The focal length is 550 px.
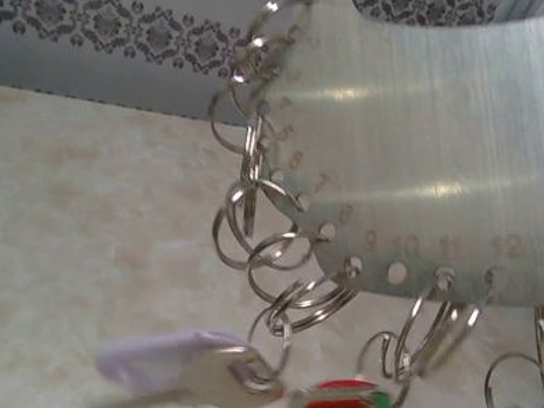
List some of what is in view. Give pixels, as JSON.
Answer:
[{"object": "hanging red-tagged key", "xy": [336, 405]}]

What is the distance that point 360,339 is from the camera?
1.582 ft

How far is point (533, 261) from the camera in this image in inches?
3.35

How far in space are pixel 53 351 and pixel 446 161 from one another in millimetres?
353

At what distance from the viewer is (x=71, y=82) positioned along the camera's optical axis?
71.7 cm

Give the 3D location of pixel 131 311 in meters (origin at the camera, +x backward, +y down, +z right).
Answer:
(-0.430, 0.084, -0.108)

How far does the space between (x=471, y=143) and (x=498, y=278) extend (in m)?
0.024

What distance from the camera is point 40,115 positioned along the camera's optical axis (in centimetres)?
61.2

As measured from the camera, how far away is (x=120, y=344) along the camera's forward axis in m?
0.400

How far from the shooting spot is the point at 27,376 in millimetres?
360

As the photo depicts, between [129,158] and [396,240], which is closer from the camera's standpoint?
[396,240]

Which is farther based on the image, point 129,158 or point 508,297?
point 129,158

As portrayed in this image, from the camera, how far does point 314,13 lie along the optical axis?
0.124 metres

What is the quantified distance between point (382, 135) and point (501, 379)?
47.4 centimetres

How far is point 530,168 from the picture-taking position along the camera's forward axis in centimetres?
8.8

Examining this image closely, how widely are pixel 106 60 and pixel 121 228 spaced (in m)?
0.292

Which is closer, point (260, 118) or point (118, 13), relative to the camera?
point (260, 118)

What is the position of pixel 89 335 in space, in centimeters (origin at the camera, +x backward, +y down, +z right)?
(-40.0, 9.5, -13.0)
